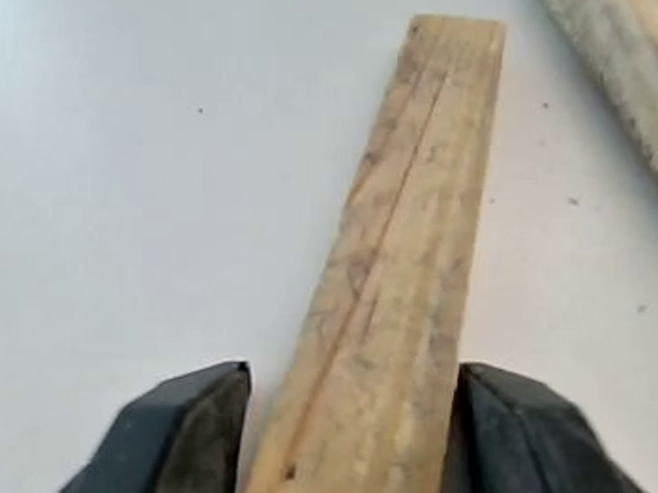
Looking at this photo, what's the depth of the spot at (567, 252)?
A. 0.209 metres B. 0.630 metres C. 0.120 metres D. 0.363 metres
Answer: C. 0.120 metres
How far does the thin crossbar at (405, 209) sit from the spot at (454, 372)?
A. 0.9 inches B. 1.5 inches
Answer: B. 1.5 inches
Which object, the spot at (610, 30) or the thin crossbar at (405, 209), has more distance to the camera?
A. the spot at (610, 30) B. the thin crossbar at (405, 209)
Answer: A. the spot at (610, 30)
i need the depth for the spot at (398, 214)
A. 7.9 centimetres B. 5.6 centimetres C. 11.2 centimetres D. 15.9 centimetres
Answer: C. 11.2 centimetres
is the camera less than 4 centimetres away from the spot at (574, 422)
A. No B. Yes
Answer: A. No
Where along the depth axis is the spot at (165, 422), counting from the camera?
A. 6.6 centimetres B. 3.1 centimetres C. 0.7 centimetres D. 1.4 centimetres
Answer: A. 6.6 centimetres
